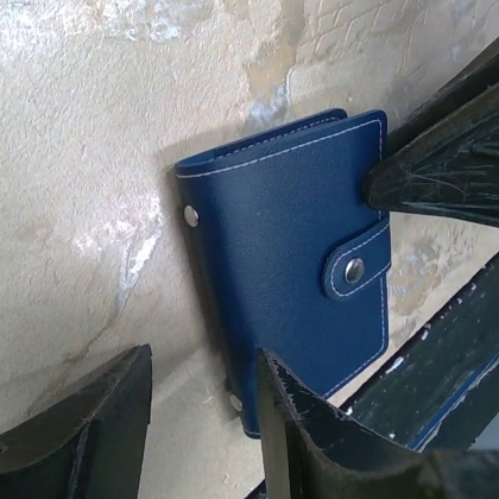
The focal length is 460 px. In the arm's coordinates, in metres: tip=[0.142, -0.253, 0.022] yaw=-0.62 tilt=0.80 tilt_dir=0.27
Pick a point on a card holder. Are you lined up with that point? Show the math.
Card holder: at (295, 251)
Going straight down, the gripper lands at: (181, 344)
Error right in the image ≈ 0.033 m
Error up in the image ≈ 0.032 m
Image right, in the arm's axes = (cos(yaw), sin(yaw)) = (cos(-0.62), sin(-0.62)) = (0.814, -0.581)
Image up, in the arm's axes = (-sin(yaw), cos(yaw)) = (0.581, 0.814)
Move = error right · image right + error up · image up = 0.033 · (0.814, -0.581) + 0.032 · (0.581, 0.814) = (0.045, 0.007) m
Target = tip + move = (0.142, -0.253) + (0.045, 0.007) = (0.187, -0.246) m
Length of the move = √(0.045² + 0.007²) = 0.046 m
Lined up (within 0.02 m)? 0.046 ≥ 0.02, so no
